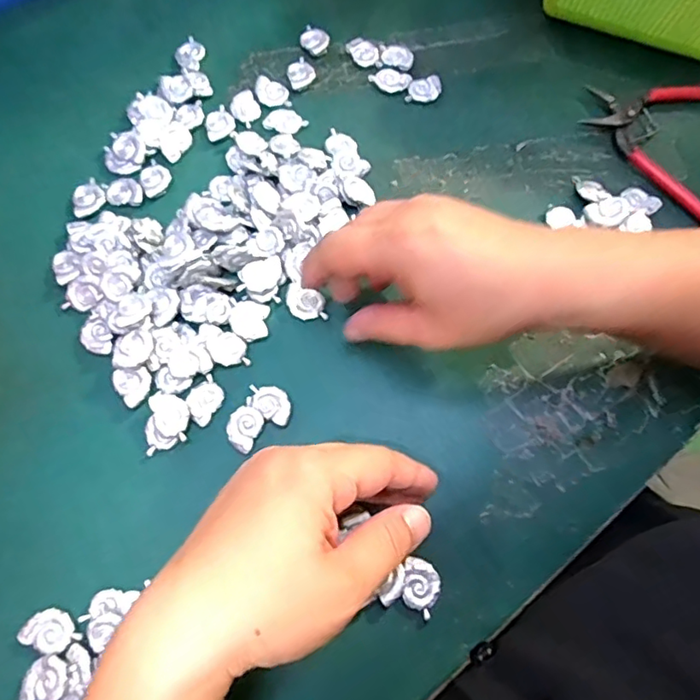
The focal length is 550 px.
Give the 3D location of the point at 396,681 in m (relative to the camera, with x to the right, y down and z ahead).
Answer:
(0.022, 0.156, 0.260)

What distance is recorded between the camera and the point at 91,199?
343 millimetres

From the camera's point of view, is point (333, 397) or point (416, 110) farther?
point (416, 110)

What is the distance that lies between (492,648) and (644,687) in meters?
0.061

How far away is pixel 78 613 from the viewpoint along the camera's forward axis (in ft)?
0.875

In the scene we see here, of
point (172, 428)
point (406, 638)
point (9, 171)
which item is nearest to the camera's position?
point (406, 638)

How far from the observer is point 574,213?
34.5 centimetres

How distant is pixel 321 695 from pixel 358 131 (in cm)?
32.6

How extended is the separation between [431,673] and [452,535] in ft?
0.208

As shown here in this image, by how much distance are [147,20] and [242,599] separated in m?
0.395

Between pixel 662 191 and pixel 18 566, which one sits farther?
pixel 662 191

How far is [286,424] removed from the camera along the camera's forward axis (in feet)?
0.980

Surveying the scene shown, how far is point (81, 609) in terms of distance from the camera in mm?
268

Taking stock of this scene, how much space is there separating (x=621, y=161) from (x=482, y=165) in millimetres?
91

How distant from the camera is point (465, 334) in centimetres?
25.1

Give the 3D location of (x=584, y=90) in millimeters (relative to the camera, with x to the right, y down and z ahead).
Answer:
(161, -178, 377)

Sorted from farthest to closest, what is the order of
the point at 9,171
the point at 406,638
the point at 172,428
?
the point at 9,171
the point at 172,428
the point at 406,638

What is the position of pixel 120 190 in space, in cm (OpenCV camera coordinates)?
(-14.4, -10.0, 34.5)

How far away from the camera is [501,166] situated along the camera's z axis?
1.186 feet

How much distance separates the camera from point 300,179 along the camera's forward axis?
339 mm

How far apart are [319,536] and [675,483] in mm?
1020

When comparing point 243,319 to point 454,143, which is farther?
point 454,143

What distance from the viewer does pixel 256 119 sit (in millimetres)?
369
